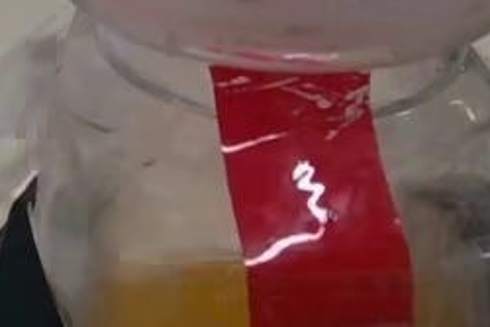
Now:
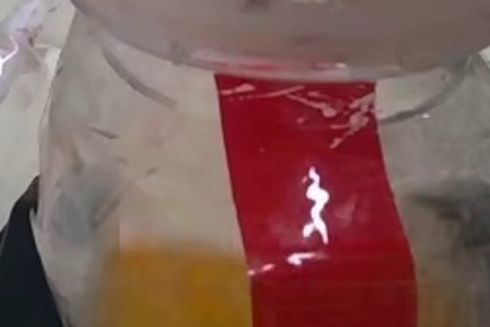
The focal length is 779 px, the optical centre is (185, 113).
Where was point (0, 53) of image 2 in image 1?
hidden
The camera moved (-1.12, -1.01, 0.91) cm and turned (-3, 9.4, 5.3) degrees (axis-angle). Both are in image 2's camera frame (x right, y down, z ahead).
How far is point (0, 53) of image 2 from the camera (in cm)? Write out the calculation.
In image 1: hidden, so can't triangulate
Depth ≈ 27.9 cm
